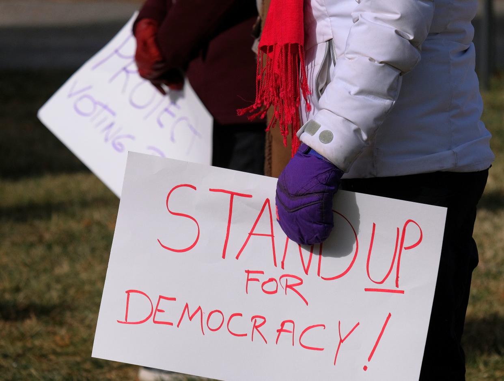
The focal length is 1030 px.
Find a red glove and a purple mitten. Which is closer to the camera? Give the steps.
Red glove: pixel (154, 58), depth ≈ 234.3 cm
Purple mitten: pixel (307, 197), depth ≈ 166.0 cm
Compare the depths: 166.0 < 234.3
Closer: purple mitten
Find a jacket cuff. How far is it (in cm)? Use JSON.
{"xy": [333, 138], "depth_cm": 165.7}
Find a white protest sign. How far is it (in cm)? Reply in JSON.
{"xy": [124, 114], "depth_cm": 253.0}
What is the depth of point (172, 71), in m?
2.416
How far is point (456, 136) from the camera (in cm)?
177.3
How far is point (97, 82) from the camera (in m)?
2.591
